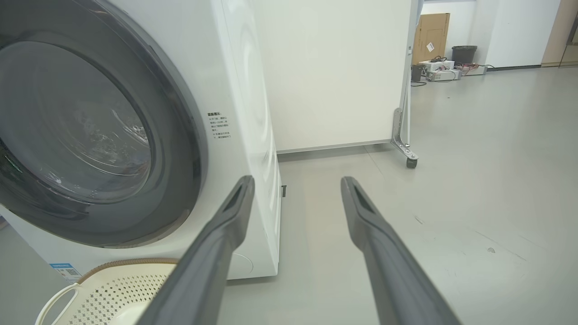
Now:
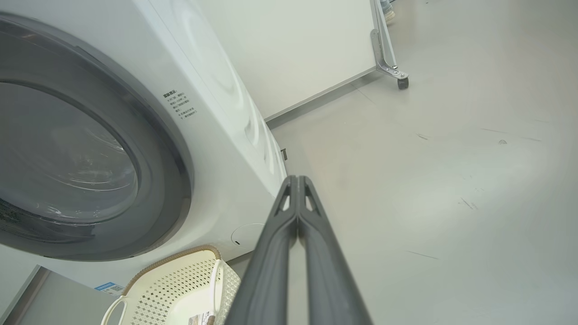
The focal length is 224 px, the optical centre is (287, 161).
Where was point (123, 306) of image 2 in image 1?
[73, 295]
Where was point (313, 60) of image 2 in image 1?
[336, 115]
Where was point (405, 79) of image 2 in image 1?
[415, 160]
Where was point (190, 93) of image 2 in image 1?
[231, 119]
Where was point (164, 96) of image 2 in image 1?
[208, 114]
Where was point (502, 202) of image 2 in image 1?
[480, 311]
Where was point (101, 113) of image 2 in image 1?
[144, 108]
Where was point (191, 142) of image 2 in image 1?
[212, 160]
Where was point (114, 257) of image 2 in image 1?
[88, 241]
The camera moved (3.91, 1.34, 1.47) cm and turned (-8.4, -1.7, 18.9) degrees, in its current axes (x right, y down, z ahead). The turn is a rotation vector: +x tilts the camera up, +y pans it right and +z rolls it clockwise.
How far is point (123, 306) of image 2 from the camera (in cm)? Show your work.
In image 1: (73, 295)
Lens distortion: too large to triangulate
Depth ~ 48.8 cm
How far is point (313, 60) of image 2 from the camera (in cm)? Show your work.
In image 1: (336, 115)
Lens distortion: small
Without the rotation = (336, 115) rotated by (8.4, 1.7, -18.9) degrees = (321, 64)
Disparity in x = 321 - 313 = 8 px, too small to triangulate
Depth ~ 92.3 cm
